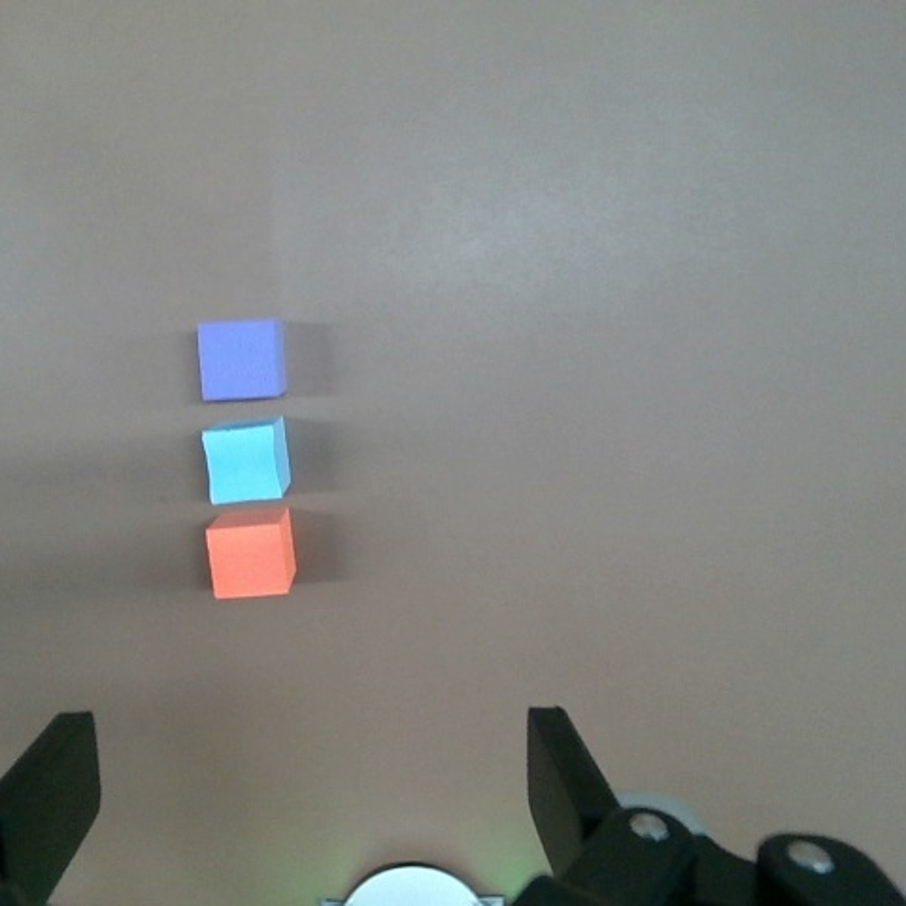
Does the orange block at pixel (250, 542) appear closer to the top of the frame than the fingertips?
Yes.
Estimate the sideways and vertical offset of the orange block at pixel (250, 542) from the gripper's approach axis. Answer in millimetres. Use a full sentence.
To center the orange block at pixel (250, 542) on the tool axis, the gripper moves 77 mm left and 62 mm down.
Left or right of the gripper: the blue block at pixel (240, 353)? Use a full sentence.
To bring the tool in line with the blue block at pixel (240, 353), nudge it left.
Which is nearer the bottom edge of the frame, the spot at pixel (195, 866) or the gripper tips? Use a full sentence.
The spot at pixel (195, 866) is closer to the bottom edge than the gripper tips.
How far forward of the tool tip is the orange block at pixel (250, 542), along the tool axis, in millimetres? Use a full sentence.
The approach depth from the fingertips to the orange block at pixel (250, 542) is about 433 mm.
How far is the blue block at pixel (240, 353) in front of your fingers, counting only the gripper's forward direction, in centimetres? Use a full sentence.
In the pointing direction, the distance still to close between the jaws and the blue block at pixel (240, 353) is 41.9 cm.
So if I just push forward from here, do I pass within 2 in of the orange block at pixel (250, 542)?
no
